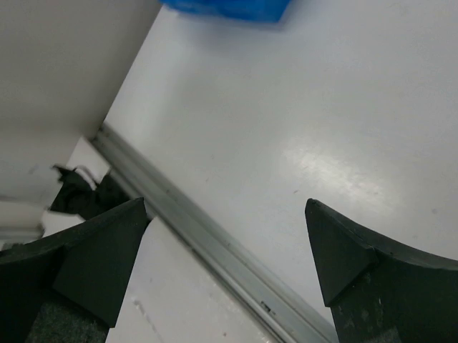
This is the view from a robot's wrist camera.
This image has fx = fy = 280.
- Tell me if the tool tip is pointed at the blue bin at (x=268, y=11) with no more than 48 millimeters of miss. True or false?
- false
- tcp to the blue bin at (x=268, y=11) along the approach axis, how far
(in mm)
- 379 millimeters
